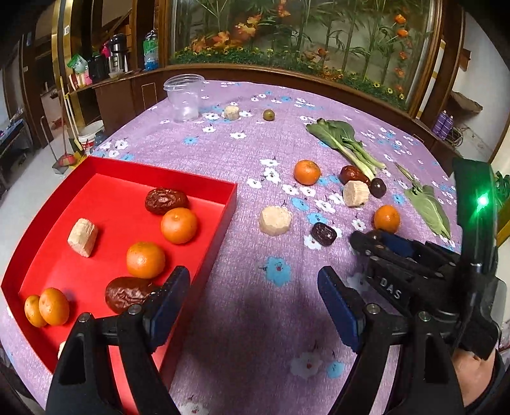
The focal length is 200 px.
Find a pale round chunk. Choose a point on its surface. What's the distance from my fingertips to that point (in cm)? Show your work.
Where the fingertips would meet: at (254, 266), depth ≈ 13.1 cm
Pale round chunk: at (275, 219), depth ≈ 18.5 cm
Ahead = object depth − fingertip depth = 18.5 − 13.1 = 5.4 cm
Right of the fingertips ≈ 2.0 cm
Down from the fingertips ≈ -3.1 cm
Distance = √(ahead² + right² + down²) = √(5.4² + 2.0² + (-3.1)²) = 6.5 cm
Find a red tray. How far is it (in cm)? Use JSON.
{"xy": [105, 191], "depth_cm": 20.2}
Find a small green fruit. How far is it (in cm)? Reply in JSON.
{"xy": [268, 116], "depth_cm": 35.3}
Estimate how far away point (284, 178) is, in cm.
25.0
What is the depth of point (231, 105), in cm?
40.8
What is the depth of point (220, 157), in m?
0.264
